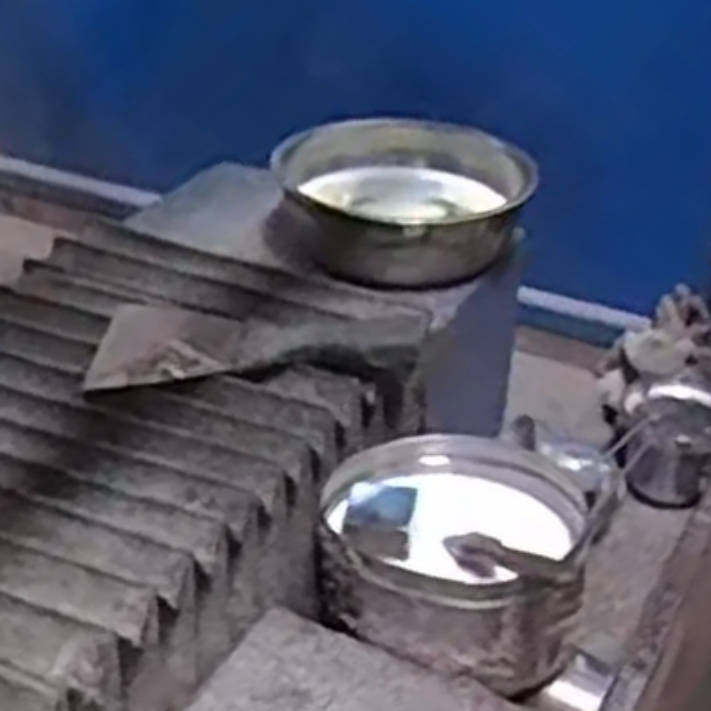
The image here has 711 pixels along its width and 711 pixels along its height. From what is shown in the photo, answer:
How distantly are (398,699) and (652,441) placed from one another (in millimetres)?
387

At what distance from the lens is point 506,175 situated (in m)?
1.028

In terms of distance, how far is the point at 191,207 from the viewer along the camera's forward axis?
3.489 ft

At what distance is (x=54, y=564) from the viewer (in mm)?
678

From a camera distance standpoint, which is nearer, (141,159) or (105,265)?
(105,265)

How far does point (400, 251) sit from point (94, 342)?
0.743 ft

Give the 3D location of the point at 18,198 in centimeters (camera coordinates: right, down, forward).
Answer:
(-35.6, -16.5, 146.4)

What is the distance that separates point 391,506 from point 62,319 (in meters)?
0.257

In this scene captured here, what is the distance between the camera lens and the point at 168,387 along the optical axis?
819 mm

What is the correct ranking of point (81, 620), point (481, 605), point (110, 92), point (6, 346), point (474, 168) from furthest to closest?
point (110, 92), point (474, 168), point (6, 346), point (481, 605), point (81, 620)

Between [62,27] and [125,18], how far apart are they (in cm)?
7.1

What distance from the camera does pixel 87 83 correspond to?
4.401 ft

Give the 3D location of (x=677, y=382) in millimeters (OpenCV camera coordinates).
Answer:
(260, 22, 1108)

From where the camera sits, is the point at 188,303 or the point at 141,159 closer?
the point at 188,303

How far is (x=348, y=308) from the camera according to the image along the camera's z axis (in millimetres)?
899

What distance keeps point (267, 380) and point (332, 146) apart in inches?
12.27

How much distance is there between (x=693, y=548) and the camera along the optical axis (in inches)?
37.48

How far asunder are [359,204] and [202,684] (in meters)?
0.429

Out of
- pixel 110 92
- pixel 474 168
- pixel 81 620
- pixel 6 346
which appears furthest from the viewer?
pixel 110 92

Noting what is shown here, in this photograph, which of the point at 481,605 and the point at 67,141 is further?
the point at 67,141

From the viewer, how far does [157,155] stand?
136.5 cm

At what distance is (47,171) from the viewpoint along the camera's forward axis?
1.431m

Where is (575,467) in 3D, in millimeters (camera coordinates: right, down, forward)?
(161, 82, 1005)
